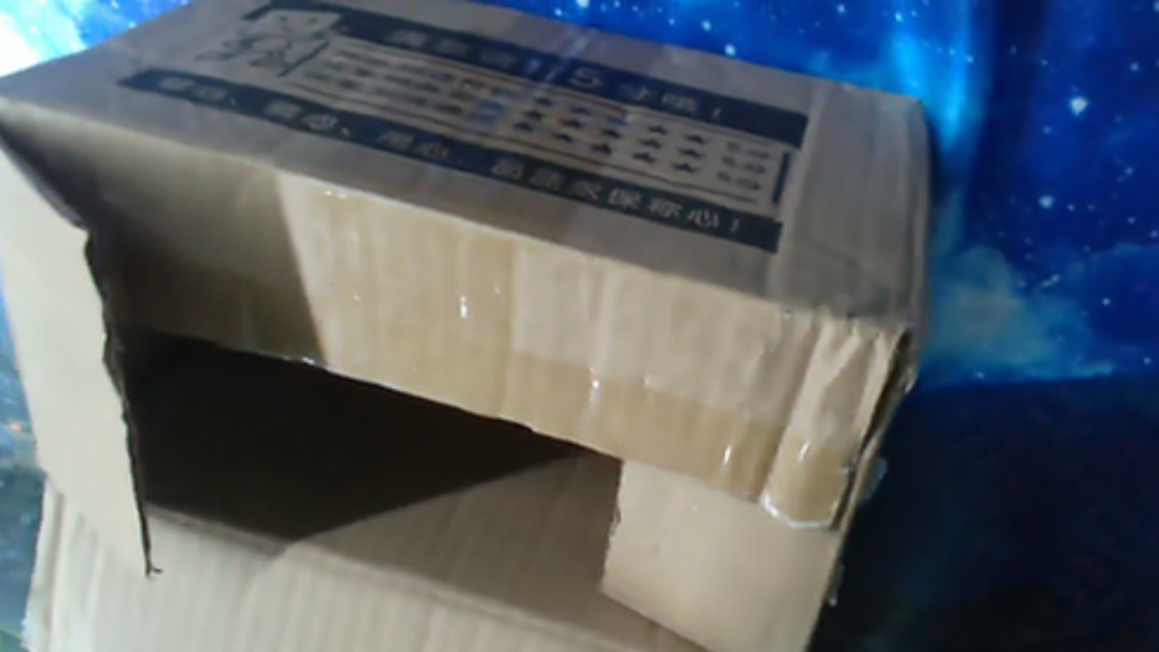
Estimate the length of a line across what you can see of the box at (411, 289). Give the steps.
Physical span ≈ 21.1 cm
Edges: (6, 296), (923, 281)
Span in pixels = √((923 - 6)² + (296 - 281)²) = 917 px
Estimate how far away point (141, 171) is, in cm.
23.0
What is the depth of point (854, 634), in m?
0.439
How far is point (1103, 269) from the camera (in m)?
0.332
